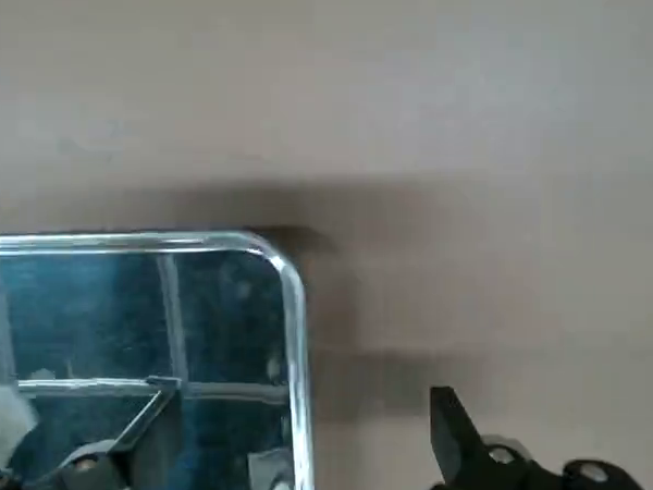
Query: Work out how far left or right the untouched metal tray at (94, 313) is from the claw.
Result: 8.9 cm to the left, roughly.
Query: Given the gripper's current pointing direction, how far ahead of the fingertips is the untouched metal tray at (94, 313)?
Result: 1.7 cm or so.
